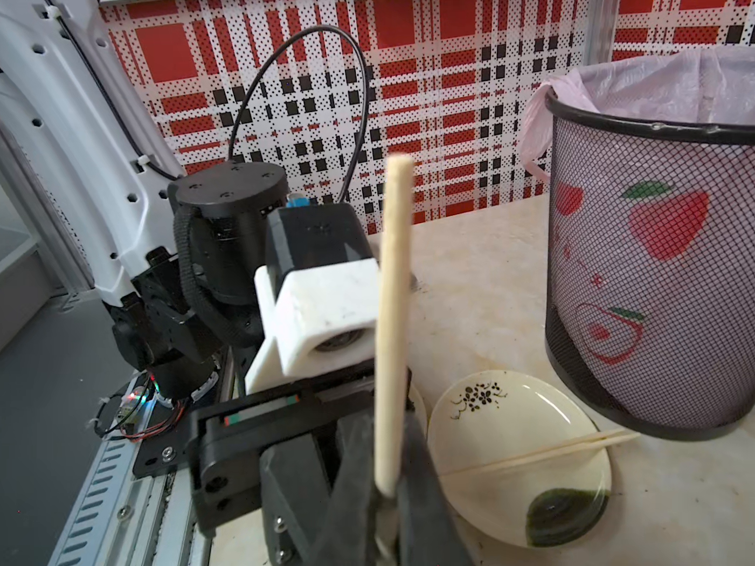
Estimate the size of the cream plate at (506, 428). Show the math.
Physical size ≈ 15.0 cm
Edges: (483, 533), (555, 387)
Apparent size = √((555 - 483)² + (533 - 387)²) = 163 px
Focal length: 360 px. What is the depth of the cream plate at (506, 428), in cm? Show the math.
Distance from the camera = focal length × physical size / apparent size = 360 × 15.0 / 163 = 33.1 cm
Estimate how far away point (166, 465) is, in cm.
35.3
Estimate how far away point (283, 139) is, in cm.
65.4
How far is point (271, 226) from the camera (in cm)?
12.2
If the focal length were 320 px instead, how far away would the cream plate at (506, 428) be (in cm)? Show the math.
Distance from the camera = focal length × physical size / apparent size = 320 × 15.0 / 163 = 29.4 cm
